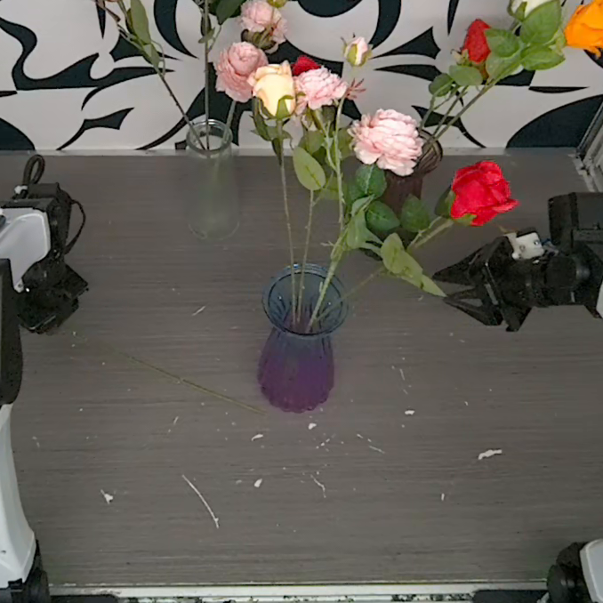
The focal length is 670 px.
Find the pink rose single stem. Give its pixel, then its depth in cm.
(132, 15), 89.1 cm
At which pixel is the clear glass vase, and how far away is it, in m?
(212, 172), 1.047 m
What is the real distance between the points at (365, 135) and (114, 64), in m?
0.59
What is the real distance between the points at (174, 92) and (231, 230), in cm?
27.2
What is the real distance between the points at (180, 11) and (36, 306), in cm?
50.9
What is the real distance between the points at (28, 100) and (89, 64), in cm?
14.0
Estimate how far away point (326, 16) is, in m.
1.08
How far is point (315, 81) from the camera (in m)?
0.73
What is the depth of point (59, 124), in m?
1.25
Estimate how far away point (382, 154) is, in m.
0.69
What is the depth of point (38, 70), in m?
1.15
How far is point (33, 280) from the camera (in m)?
0.86
